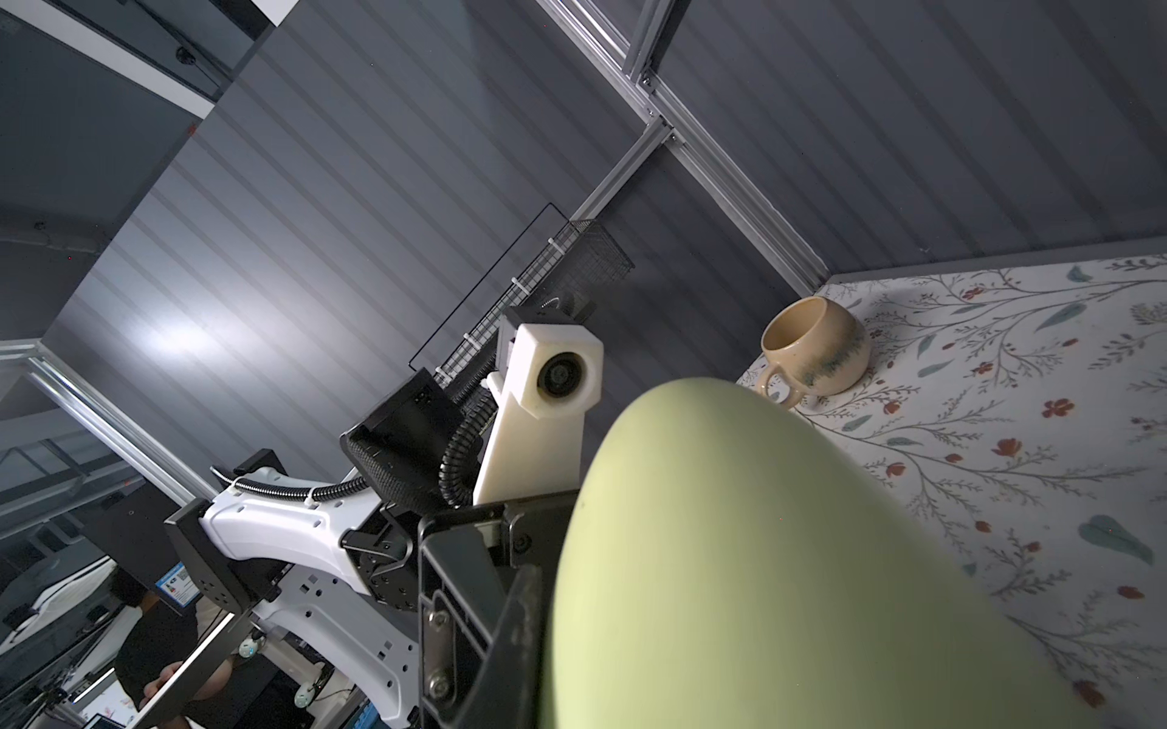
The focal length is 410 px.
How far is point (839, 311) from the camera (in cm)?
45.1
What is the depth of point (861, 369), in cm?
45.4
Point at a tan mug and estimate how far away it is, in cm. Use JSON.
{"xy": [816, 345], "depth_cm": 44.3}
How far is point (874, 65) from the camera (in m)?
0.41
